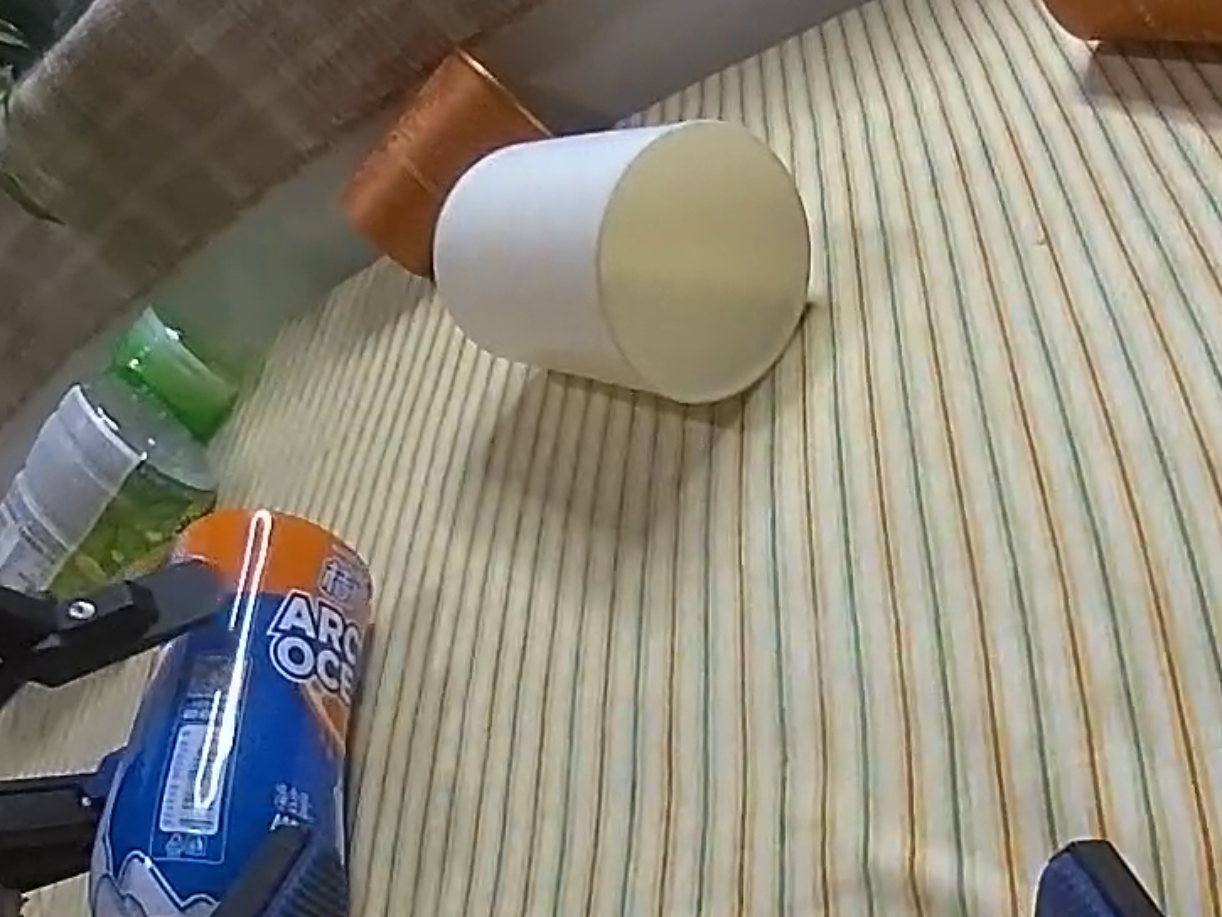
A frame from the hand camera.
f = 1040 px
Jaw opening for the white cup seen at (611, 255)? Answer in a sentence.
The width of the white cup seen at (611, 255) is 6.4 cm.

